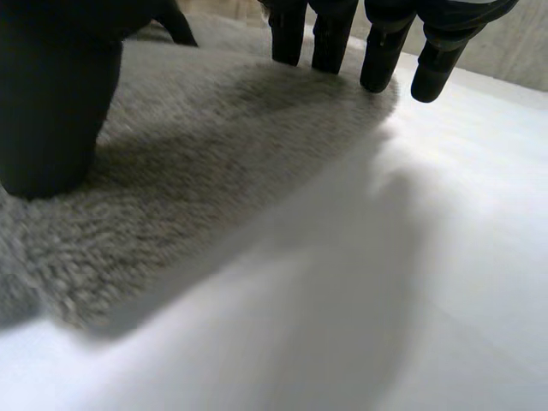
How far is the surface at (397,195) from where the picture was taken?
Answer: 176 mm
distance camera the surface at (482,151)
Answer: 244 mm
the surface at (513,67) further from lens than the surface at (497,123)
Answer: yep
